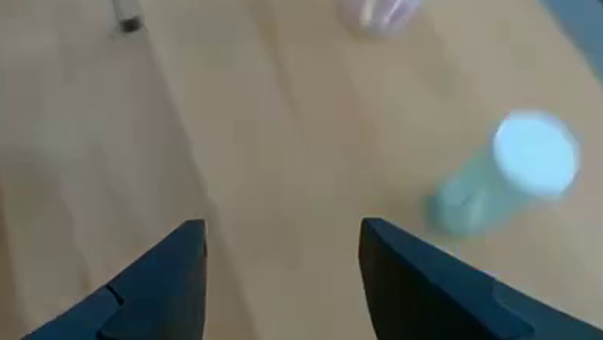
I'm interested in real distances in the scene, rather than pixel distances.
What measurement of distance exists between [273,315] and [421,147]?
0.319 feet

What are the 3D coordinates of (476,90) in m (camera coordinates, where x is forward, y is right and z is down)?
(0.246, 0.080, -0.037)

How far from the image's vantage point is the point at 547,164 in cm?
16.3

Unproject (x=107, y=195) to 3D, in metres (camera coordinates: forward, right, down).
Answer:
(0.341, -0.134, 0.018)

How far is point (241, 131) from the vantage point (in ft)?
0.708

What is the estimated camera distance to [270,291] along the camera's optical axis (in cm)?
19.3

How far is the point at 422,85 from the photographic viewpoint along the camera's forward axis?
0.242 meters

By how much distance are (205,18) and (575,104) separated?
17.8 cm

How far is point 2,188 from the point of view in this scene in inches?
12.96

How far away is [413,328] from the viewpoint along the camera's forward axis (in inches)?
3.31

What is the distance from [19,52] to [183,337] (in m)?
0.371

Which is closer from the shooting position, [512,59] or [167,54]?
[167,54]

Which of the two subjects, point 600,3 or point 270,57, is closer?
point 270,57

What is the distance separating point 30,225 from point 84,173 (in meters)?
0.049

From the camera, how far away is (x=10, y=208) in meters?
0.325

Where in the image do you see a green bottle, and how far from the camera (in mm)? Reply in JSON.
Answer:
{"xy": [503, 180], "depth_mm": 165}

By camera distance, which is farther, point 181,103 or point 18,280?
point 18,280

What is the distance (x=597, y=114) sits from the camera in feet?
0.830
